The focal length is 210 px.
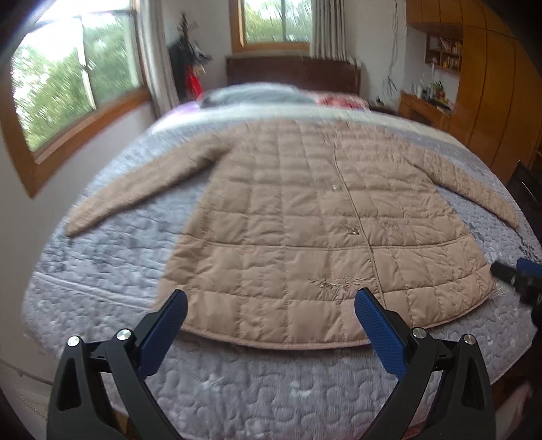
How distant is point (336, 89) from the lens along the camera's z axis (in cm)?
216.0

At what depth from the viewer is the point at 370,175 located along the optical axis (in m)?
0.361

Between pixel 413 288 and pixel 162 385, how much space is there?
31.9cm

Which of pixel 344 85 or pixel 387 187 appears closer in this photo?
pixel 387 187

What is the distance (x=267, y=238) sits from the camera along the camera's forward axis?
0.883ft

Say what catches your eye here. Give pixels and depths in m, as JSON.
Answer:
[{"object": "beige quilted coat", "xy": [305, 220], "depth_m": 0.286}]

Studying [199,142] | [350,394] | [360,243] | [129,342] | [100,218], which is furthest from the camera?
[199,142]

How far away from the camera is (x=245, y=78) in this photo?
85.52 inches

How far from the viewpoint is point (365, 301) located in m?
0.098

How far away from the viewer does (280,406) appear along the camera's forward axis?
0.152 m

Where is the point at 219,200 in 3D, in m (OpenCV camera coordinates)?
(-0.079, -0.047, 0.312)

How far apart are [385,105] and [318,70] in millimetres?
1052

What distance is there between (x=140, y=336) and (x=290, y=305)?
0.167 meters

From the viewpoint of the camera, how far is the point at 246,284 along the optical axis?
22.7 centimetres

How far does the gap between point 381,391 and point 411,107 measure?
3037 mm

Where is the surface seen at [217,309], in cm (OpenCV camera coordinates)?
(-5.7, 8.4, 20.6)

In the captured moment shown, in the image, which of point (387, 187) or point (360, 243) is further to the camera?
point (387, 187)

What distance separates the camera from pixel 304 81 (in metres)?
2.140
